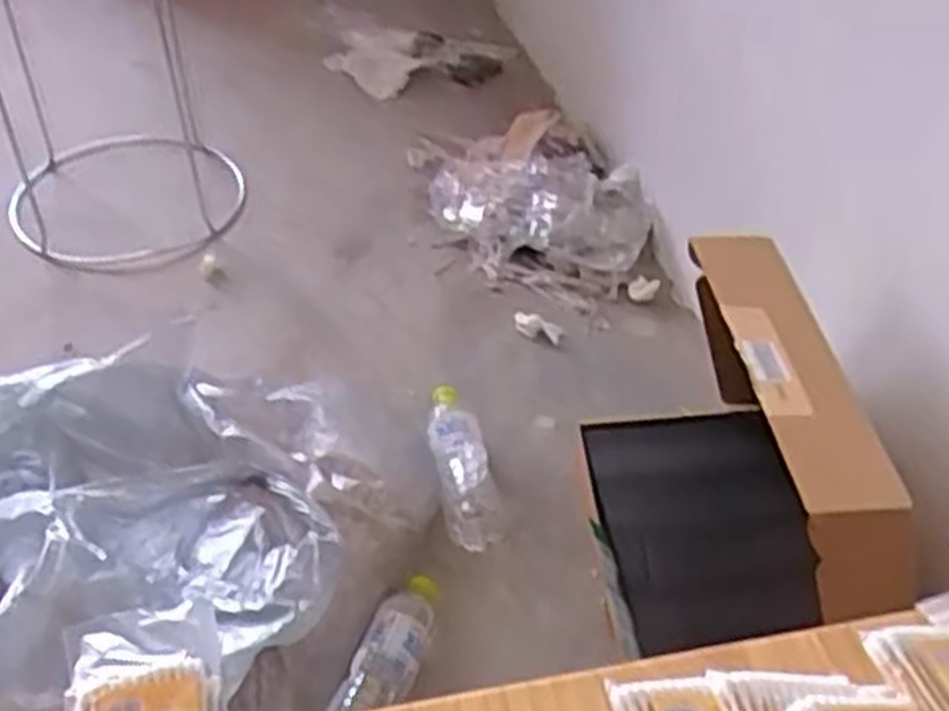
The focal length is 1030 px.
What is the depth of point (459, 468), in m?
1.171
